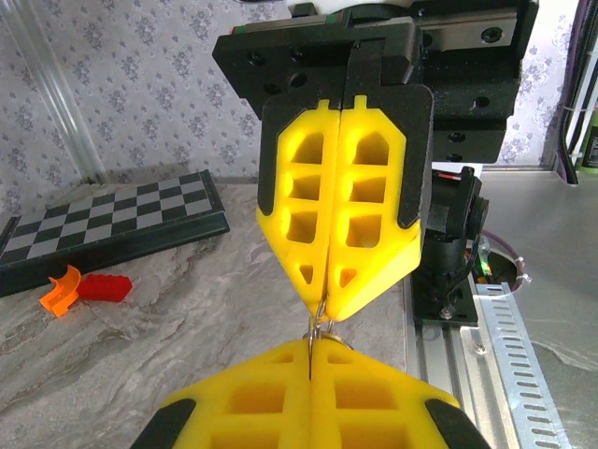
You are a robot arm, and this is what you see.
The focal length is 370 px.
Q: From this vantage point, how far off is the orange block at (57, 301)? Reply in plain English.
A: 0.488 m from the camera.
Q: From this vantage point, how far off is the black-and-white chessboard at (103, 231)? Reply in plain English.
A: 0.578 m from the camera.
Q: From this vantage point, how far off is the red block at (98, 287)? Reply in plain English.
A: 0.502 m from the camera.
Q: To grasp the red block at (98, 287), what opening width is needed? Reply in plain English.
A: Maybe 0.035 m.
Q: Taking depth into account, what's the distance between the black-and-white chessboard at (103, 231) and the red block at (98, 287)? Reply in plain English.
A: ~0.113 m
